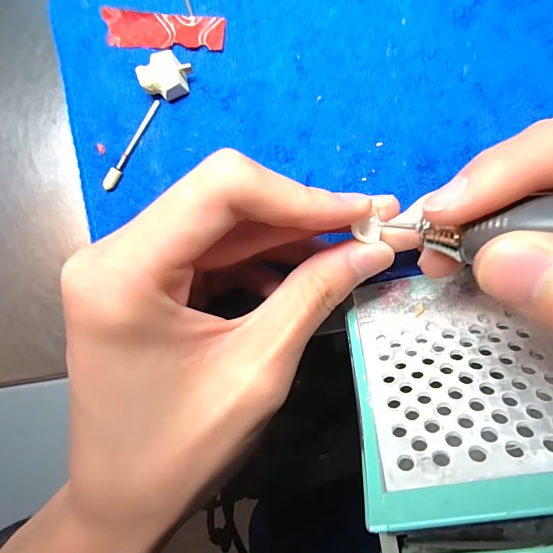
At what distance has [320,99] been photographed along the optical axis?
16.3cm

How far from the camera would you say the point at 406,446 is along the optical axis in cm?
10.8

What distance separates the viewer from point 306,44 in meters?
0.166

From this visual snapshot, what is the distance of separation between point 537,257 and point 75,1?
0.237 m

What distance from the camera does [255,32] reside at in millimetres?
171

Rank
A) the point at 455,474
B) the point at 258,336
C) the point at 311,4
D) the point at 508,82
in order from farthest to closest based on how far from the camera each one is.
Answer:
the point at 311,4
the point at 508,82
the point at 258,336
the point at 455,474

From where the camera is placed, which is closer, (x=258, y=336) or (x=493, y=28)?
(x=258, y=336)

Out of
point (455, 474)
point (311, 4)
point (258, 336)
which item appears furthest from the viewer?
point (311, 4)

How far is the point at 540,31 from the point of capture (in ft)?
0.461

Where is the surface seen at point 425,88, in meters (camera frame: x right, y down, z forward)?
(0.065, -0.081, 0.152)

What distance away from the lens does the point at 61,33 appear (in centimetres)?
19.6

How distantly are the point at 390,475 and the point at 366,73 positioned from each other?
156mm

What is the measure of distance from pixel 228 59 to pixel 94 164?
0.268 ft

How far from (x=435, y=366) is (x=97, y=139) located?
0.183 m

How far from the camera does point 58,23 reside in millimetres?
196

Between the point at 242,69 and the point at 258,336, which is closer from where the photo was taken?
the point at 258,336

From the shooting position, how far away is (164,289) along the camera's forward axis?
0.345ft

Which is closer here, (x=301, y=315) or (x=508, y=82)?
(x=301, y=315)

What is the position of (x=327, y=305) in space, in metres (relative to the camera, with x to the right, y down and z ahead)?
(0.018, 0.010, 0.127)

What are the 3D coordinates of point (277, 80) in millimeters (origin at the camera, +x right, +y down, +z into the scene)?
(1, -89, 168)

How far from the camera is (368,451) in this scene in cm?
10.7

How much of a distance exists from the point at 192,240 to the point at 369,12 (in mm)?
137
